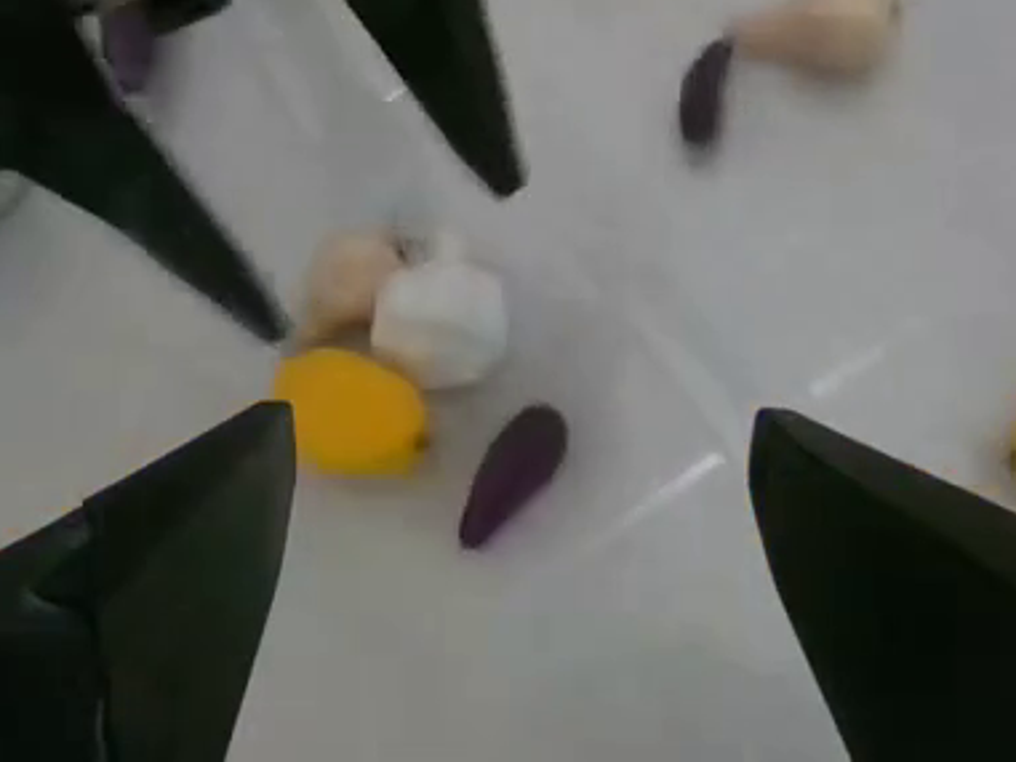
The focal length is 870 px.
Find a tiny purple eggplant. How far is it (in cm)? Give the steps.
Pixel: (510, 467)
Opposite edges: (459, 538), (559, 413)
Apparent size = sqrt((559 - 459)^2 + (538 - 413)^2) = 160 px
Real size: about 6.0 cm
Distance = focal length * real size / apparent size = 870 * 6.0 / 160 = 32.6 cm
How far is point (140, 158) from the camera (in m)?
0.164
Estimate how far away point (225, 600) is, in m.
0.081
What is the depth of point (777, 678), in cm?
29.0
